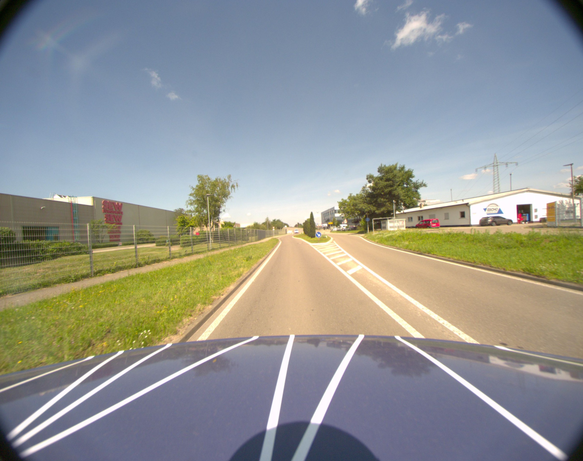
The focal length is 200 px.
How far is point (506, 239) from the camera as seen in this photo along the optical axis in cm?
868

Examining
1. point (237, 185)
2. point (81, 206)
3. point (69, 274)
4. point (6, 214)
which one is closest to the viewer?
point (69, 274)

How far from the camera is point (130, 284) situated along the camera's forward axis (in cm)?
643

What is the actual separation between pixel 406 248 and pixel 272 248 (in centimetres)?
1053

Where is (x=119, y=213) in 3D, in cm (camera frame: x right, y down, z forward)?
(-4717, -523, 5583)

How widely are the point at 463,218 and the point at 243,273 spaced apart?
143 feet

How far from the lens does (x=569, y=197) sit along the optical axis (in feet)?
119

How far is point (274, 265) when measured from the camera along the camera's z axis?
9.99 metres

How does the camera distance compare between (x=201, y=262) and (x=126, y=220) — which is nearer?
(x=201, y=262)

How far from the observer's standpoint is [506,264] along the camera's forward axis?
20.7 feet

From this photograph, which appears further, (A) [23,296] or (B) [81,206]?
(B) [81,206]

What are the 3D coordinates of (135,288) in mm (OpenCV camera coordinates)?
(-4685, 1645, 6097)

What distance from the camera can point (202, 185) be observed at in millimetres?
22954

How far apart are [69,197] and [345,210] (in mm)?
64583

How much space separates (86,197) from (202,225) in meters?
45.1

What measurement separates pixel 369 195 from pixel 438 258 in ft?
91.9

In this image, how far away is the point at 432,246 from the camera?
10.5m

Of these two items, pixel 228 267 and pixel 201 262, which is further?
pixel 201 262

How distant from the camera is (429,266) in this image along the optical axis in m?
7.94

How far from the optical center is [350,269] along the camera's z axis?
8056 mm

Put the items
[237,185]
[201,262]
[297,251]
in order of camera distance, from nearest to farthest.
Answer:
[201,262], [297,251], [237,185]

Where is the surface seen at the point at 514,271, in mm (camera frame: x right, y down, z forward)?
(6310, 1110, 5828)

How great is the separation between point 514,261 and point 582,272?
1.50m
